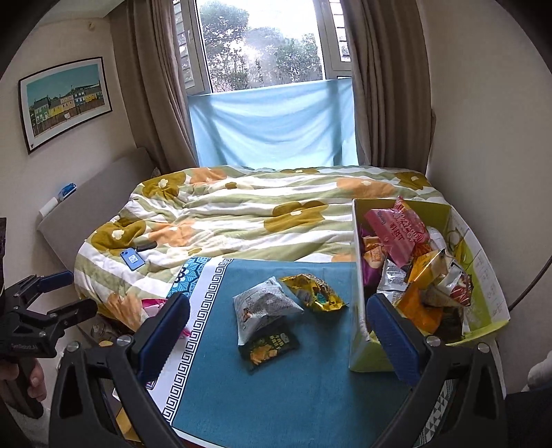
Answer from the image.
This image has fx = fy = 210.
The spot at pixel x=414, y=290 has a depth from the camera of 20.5 cm.
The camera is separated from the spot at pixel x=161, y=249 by 83.4 cm.
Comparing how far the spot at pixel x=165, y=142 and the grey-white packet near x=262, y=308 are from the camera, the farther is the spot at pixel x=165, y=142.
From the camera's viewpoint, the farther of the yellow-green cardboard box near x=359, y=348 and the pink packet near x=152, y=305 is the pink packet.
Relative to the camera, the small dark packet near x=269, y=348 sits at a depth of 30.3 cm.
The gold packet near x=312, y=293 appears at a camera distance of 32.3 cm.
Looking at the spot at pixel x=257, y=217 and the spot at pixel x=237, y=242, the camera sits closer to the spot at pixel x=237, y=242.
